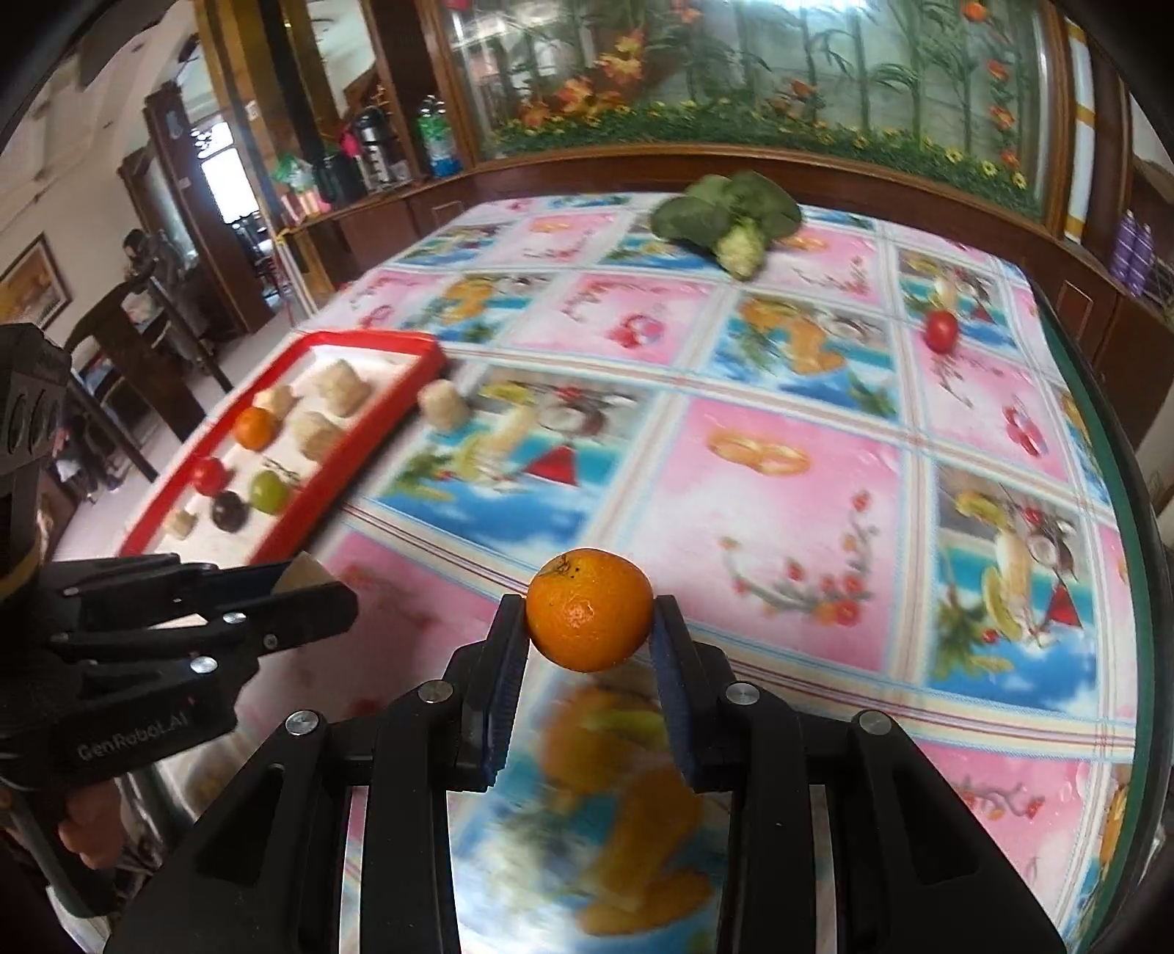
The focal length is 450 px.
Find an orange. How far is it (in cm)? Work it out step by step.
Pixel: (588, 604)
Endpoints: (525, 610), (652, 610)
Apparent size = 652 − 525 = 127 px
Actual size ≈ 3.3 cm
Depth = focal length × actual size ÷ apparent size = 450 × 3.3 ÷ 127 = 11.7 cm
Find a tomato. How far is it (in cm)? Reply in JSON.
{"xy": [210, 475], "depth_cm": 25.8}
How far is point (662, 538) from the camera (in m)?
0.191
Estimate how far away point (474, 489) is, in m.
0.228
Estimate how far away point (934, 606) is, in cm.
14.4
